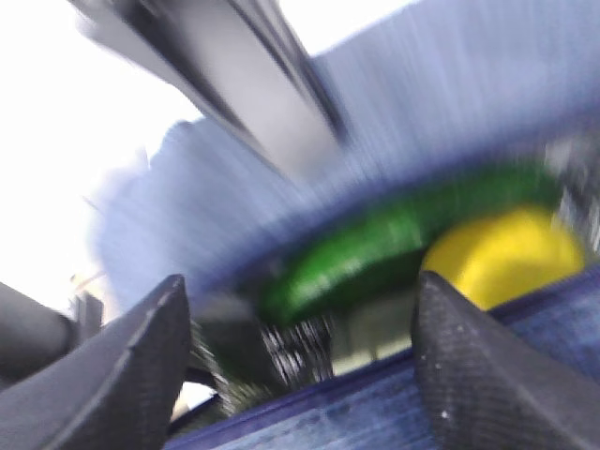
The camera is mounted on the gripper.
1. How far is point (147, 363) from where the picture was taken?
89 millimetres
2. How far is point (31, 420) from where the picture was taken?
61 millimetres
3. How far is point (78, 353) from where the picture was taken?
81 millimetres
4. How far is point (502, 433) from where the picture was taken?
70 millimetres
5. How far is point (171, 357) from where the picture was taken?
102 millimetres
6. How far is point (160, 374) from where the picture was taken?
96 millimetres
